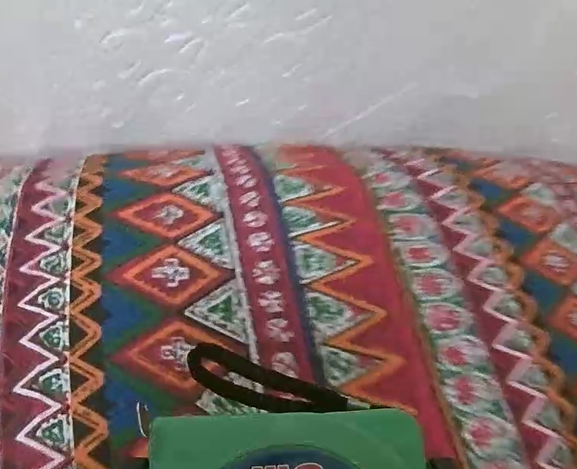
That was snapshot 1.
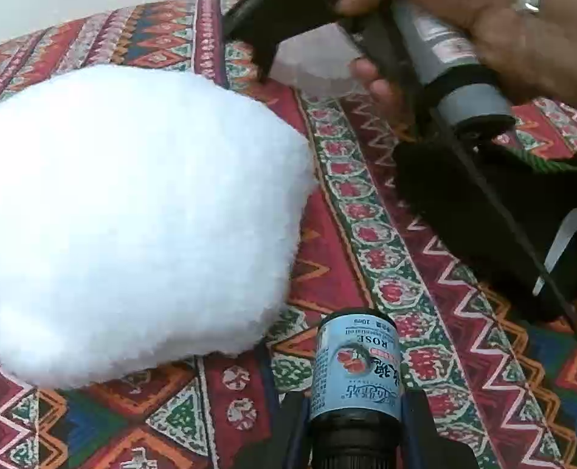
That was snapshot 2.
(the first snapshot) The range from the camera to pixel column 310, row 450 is 0.090 m.
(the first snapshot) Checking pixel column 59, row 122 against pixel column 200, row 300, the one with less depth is pixel column 200, row 300.
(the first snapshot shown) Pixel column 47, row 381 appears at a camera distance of 0.190 m.
